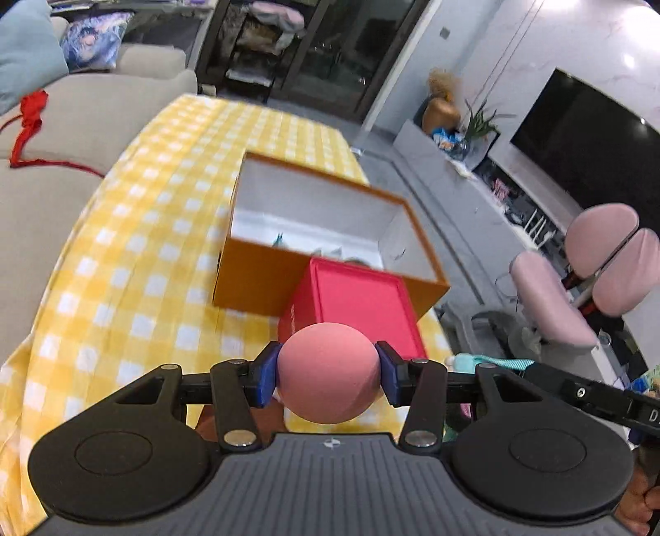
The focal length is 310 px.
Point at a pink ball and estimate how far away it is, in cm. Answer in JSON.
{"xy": [328, 367], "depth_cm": 11.7}
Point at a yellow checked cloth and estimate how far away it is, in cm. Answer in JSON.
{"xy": [127, 306], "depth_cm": 31.1}
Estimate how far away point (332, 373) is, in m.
0.116
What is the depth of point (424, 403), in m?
0.074
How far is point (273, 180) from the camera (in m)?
0.480
